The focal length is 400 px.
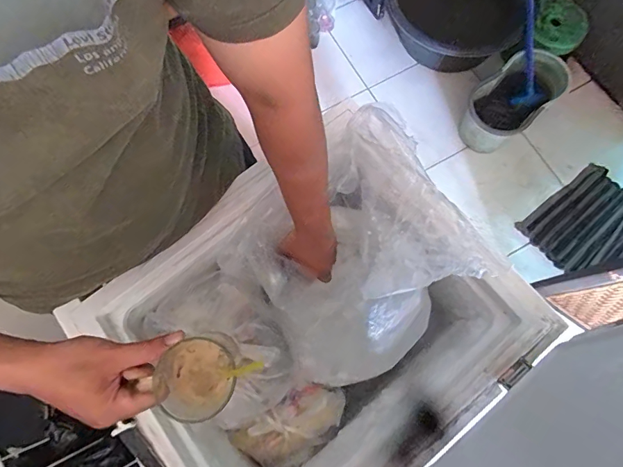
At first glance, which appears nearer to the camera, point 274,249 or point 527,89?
point 274,249

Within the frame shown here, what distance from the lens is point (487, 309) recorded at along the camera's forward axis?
0.574 m

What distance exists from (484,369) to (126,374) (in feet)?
1.401

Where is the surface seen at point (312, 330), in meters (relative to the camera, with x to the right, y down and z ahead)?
(0.003, 0.143, 0.603)

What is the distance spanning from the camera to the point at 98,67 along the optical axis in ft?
0.730

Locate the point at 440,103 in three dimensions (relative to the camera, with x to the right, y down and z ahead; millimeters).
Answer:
(490, -492, 1457)

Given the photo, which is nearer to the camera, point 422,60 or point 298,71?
point 298,71

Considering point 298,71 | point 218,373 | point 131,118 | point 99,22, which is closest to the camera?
point 99,22

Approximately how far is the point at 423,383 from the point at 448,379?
0.038 m

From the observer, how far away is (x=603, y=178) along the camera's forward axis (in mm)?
1335

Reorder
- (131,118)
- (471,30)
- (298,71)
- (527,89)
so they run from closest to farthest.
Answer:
(131,118) → (298,71) → (527,89) → (471,30)

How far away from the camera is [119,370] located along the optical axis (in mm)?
384

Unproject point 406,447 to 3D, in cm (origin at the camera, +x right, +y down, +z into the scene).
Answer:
(12.4, 27.6, 53.1)

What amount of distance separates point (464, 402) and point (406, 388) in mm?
90

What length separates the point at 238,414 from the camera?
0.541m

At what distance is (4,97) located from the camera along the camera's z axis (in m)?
0.212

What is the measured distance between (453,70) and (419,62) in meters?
0.153

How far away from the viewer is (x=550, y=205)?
134.8 centimetres

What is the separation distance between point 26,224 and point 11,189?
0.125ft

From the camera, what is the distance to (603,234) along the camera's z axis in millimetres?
1334

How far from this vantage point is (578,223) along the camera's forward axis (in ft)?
4.417

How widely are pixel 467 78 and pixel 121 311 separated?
1369 mm

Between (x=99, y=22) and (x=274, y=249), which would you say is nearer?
(x=99, y=22)
